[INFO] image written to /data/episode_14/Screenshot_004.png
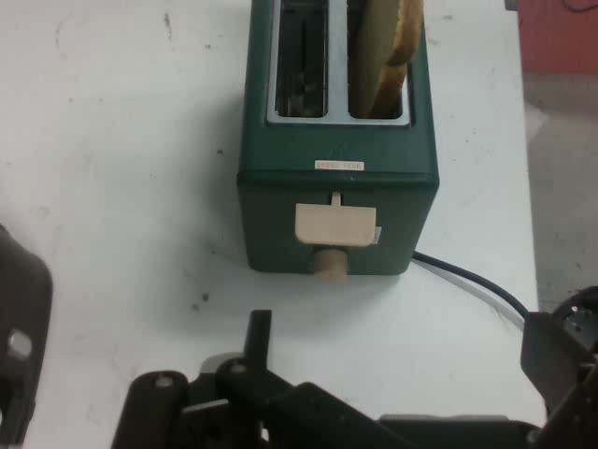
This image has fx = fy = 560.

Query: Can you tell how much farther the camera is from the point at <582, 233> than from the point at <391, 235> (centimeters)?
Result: The depth of the point at <582, 233> exceeds that of the point at <391, 235> by 73.1 centimeters.
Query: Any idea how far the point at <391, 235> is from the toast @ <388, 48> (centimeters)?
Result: The actual distance between the point at <391, 235> and the toast @ <388, 48> is close to 12.9 centimeters.
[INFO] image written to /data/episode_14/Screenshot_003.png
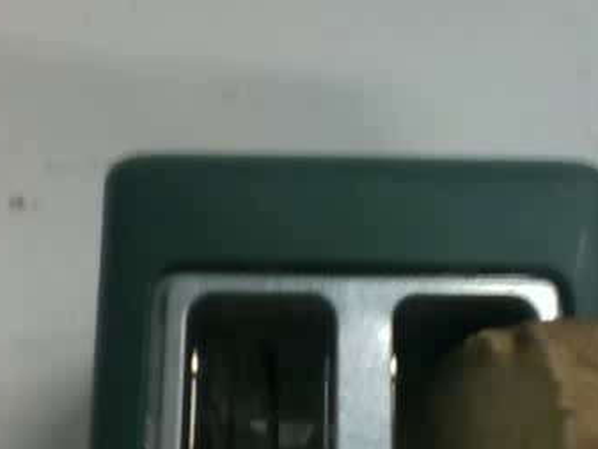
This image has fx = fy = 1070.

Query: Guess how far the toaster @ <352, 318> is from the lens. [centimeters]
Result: Looking through the camera, the toaster @ <352, 318> is about 25.3 centimeters away.
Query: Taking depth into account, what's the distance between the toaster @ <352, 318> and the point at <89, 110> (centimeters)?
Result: The real-world distance between the toaster @ <352, 318> and the point at <89, 110> is approximately 23.2 centimeters.
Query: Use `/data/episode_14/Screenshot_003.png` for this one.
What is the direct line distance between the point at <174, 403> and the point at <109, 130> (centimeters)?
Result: From the point at <174, 403> to the point at <109, 130> it is 21.9 centimeters.
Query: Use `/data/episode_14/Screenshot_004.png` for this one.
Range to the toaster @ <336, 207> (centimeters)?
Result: The toaster @ <336, 207> is at a depth of 36.0 centimeters.
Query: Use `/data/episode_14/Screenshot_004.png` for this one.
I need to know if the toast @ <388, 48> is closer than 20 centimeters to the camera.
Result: no
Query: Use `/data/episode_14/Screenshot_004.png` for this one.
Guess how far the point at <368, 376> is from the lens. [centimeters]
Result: The camera is separated from the point at <368, 376> by 45.2 centimeters.
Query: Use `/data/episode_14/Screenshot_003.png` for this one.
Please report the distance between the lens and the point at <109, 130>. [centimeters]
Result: Seen from the camera, the point at <109, 130> lies at a depth of 44.8 centimeters.
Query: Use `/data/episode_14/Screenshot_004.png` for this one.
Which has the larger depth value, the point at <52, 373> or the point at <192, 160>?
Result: Between the point at <52, 373> and the point at <192, 160>, the object deeper in the scene is the point at <192, 160>.
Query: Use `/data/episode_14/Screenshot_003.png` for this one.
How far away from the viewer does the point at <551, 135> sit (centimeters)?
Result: The distance between the lens and the point at <551, 135> is 44.5 centimeters.
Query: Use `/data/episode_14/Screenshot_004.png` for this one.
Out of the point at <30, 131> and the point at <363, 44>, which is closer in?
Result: From the camera's viewpoint, the closer of the point at <30, 131> and the point at <363, 44> is the point at <363, 44>.
